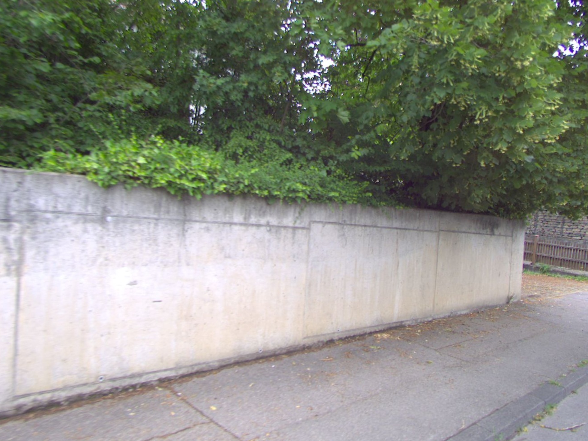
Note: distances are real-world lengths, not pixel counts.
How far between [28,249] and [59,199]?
380mm

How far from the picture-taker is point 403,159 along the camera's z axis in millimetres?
5456

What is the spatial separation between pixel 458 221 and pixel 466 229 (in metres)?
0.27

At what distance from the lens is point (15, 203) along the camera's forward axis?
281 cm

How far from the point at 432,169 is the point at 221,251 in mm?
3690

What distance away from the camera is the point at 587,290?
11306 mm

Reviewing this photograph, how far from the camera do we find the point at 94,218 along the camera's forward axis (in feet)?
10.5

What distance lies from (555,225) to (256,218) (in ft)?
55.5

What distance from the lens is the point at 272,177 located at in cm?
437

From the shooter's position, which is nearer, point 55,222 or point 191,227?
point 55,222

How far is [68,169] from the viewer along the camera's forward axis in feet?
10.1

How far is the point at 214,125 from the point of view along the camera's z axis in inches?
220

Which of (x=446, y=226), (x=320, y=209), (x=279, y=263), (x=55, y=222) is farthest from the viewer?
(x=446, y=226)

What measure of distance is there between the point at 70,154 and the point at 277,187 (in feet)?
6.21

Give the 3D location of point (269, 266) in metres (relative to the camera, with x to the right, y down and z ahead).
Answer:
(-0.25, 0.43, 4.35)

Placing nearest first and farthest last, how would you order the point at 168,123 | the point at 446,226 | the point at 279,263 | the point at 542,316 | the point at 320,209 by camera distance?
the point at 279,263, the point at 320,209, the point at 168,123, the point at 446,226, the point at 542,316

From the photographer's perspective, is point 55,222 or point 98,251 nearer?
point 55,222

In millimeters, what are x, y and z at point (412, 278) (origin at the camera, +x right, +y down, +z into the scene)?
(1603, 754, 6110)

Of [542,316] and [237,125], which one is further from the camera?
[542,316]

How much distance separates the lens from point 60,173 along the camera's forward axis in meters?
3.00

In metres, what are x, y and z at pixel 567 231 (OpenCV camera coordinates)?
(10.23, 0.40, 17.24)

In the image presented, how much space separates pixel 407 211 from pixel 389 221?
17.1 inches

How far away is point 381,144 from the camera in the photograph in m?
5.64
